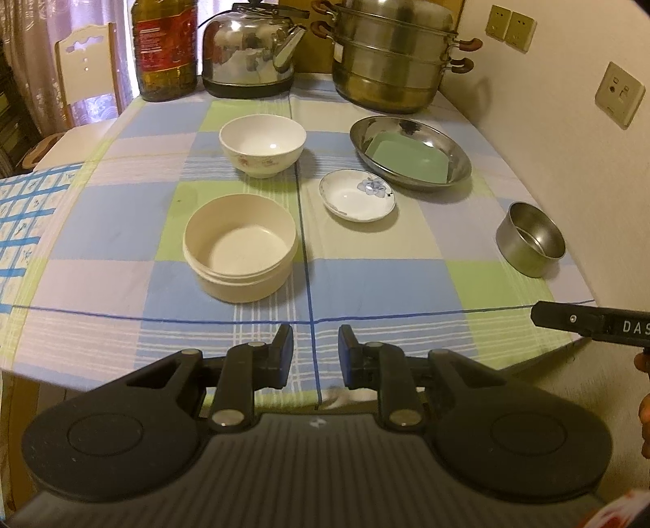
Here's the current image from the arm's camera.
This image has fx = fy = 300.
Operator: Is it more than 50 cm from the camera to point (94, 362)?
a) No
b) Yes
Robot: a
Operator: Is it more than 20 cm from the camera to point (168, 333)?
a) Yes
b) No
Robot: a
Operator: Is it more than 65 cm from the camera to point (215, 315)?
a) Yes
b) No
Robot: b
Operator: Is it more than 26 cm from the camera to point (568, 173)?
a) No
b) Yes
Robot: b
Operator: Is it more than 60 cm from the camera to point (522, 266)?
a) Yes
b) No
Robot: b
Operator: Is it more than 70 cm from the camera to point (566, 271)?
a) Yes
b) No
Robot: b
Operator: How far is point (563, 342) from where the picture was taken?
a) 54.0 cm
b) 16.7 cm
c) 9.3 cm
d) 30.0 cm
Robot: d
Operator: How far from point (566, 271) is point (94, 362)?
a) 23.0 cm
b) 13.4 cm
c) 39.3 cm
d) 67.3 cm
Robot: d
